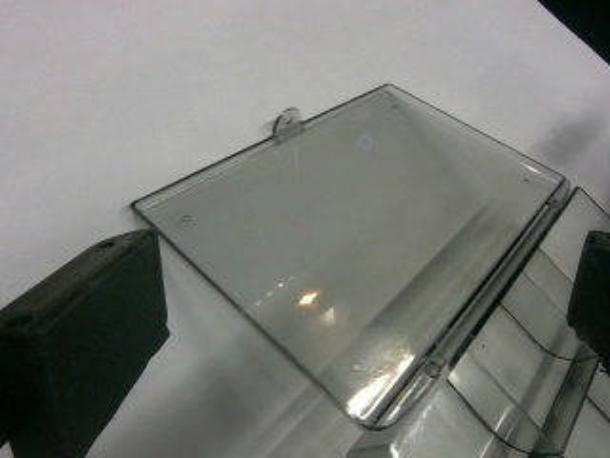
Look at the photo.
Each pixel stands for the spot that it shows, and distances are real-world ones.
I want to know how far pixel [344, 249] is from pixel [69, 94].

0.143 m

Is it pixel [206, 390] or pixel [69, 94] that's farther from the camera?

pixel [69, 94]

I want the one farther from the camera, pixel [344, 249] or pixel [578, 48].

pixel [578, 48]

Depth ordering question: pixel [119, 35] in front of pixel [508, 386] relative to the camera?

no

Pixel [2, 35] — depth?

0.195 m

